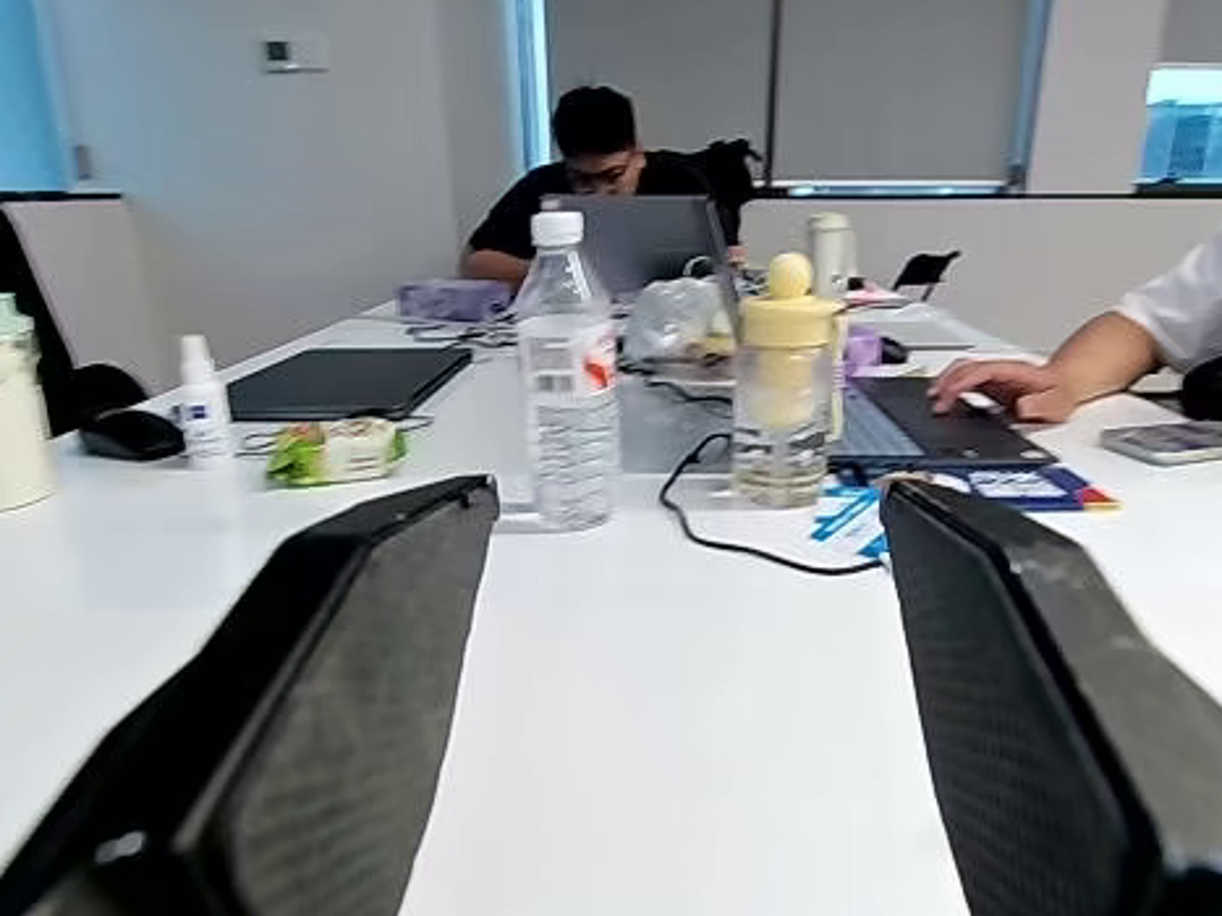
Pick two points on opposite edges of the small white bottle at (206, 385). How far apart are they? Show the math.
Real span ≈ 11.3 cm
Edges: (206, 341), (206, 467)
Span in the image = 467 − 341 = 126 px
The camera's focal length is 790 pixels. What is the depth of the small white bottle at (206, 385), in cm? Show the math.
Depth = focal length × real span ÷ span in the image = 790 × 11.3 ÷ 126 = 70.8 cm
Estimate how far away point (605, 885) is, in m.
0.298
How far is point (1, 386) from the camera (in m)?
0.611
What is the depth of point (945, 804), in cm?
8.3
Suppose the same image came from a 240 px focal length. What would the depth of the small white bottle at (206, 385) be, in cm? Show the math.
Depth = focal length × real span ÷ span in the image = 240 × 11.3 ÷ 126 = 21.5 cm
